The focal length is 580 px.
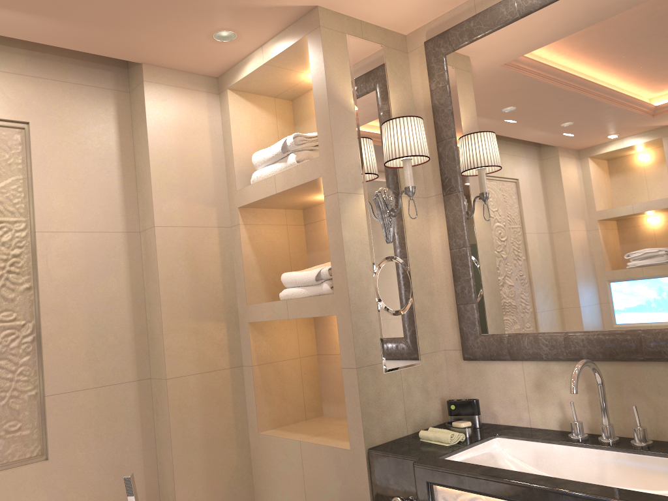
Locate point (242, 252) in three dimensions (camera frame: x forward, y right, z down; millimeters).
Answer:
(2626, -413, 7)

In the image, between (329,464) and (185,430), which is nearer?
(329,464)

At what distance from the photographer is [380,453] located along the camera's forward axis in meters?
1.98

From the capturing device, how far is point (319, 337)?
2.81 m

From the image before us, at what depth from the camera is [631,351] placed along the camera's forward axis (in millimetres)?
1793

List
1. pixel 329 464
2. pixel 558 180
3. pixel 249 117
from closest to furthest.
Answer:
pixel 558 180 < pixel 329 464 < pixel 249 117

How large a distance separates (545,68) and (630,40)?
28cm

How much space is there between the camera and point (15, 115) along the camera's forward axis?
7.52 feet

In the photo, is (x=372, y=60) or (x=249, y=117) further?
(x=249, y=117)

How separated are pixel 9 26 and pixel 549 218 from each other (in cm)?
206

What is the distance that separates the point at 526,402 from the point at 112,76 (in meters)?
2.20

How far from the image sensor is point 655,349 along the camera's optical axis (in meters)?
1.74

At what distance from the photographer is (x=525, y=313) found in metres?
2.09

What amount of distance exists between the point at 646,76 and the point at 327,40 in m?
1.10

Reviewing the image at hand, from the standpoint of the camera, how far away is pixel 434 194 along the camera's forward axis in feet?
7.91

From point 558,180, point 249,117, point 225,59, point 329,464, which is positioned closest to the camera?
point 558,180

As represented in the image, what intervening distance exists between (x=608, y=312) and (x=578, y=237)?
0.87 ft

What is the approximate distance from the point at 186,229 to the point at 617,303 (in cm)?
172

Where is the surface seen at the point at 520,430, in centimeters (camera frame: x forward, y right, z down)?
(207, 67, 64)

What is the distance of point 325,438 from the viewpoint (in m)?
2.32

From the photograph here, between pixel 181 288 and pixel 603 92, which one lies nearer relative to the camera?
pixel 603 92

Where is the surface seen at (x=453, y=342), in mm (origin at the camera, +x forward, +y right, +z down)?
(2353, 487, 375)

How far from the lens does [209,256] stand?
2597 mm
